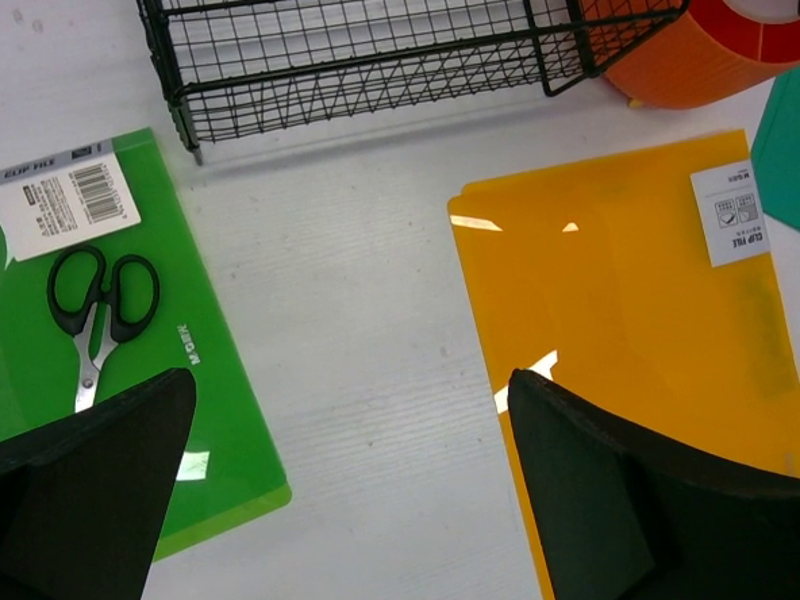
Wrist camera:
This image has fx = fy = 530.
Q1. If x-coordinates increased from the right edge toward the left edge, would the green folder near <8, 364> have a higher x-coordinate than the tape roll near <720, 50>?
Options: no | yes
A1. yes

Q2. Is the list [the green folder near <8, 364>, the tape roll near <720, 50>] already sorted by image x from smallest to largest, with x growing rightward?
Options: no | yes
A2. yes

Q3. After a quarter turn clockwise of the image, which of the tape roll near <720, 50> or the green folder near <8, 364> lies closer to the right edge?
Options: the tape roll | the green folder
A3. the tape roll

